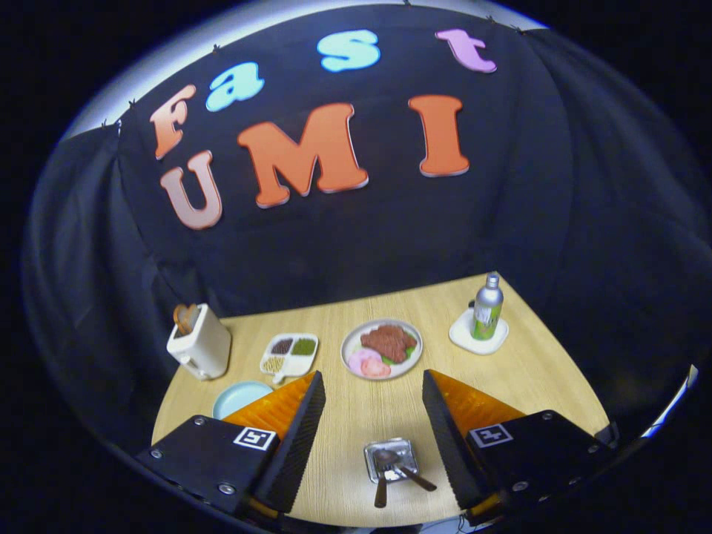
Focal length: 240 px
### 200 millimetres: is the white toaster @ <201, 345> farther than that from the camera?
yes

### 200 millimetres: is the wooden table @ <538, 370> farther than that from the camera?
yes

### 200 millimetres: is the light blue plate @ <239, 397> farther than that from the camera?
yes

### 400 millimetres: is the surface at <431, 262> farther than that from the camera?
yes

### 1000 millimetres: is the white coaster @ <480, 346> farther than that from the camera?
no

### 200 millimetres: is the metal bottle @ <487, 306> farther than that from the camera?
yes

